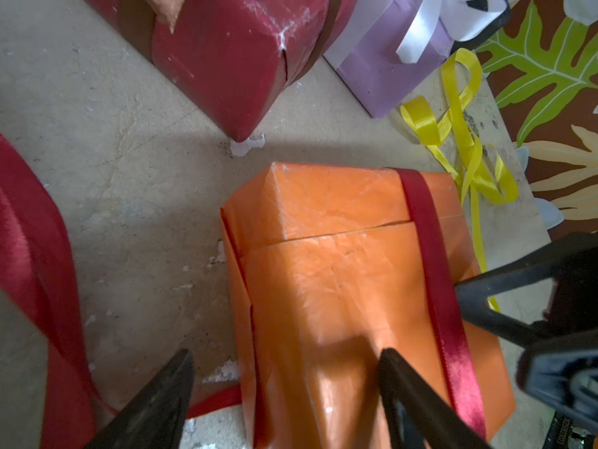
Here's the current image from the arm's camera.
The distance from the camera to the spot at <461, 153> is 35 centimetres.
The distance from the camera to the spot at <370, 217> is 11 centimetres.
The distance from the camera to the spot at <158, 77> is 16 centimetres.
